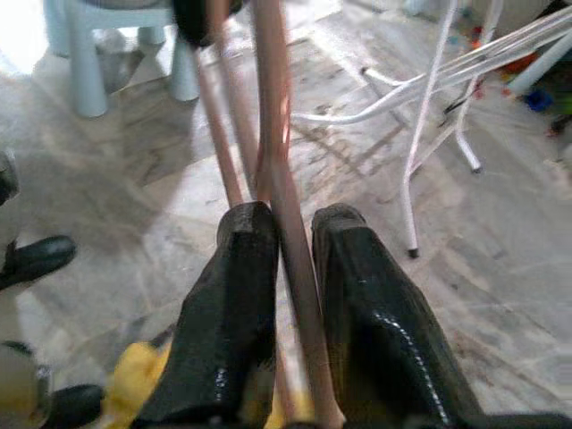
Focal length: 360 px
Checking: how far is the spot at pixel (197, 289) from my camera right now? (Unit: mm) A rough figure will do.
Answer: 68 mm.
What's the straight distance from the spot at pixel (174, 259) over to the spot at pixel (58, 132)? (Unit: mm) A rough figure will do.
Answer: 467 mm.
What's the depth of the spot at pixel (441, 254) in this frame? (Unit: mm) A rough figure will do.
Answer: 1166 mm.
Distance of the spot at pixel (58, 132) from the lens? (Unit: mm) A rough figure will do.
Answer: 943 mm.
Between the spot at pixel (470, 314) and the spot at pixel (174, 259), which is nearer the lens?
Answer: The spot at pixel (174, 259).
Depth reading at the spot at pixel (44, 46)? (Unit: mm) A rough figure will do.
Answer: 1058 mm.
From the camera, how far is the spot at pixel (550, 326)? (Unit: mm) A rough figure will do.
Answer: 1175 mm.
